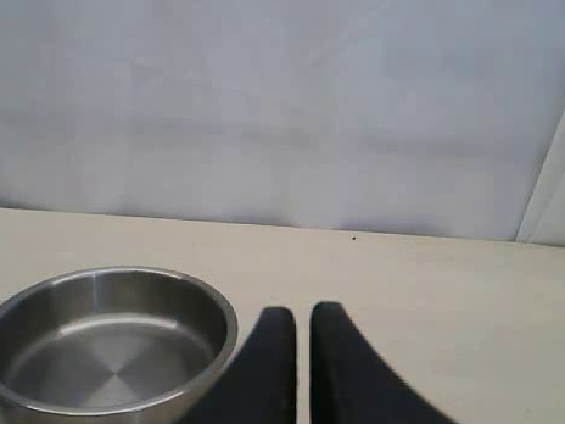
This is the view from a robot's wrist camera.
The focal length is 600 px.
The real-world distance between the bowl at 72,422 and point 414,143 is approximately 463 millimetres.
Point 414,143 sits 673 millimetres from the camera.
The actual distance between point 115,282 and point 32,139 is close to 246 millimetres.
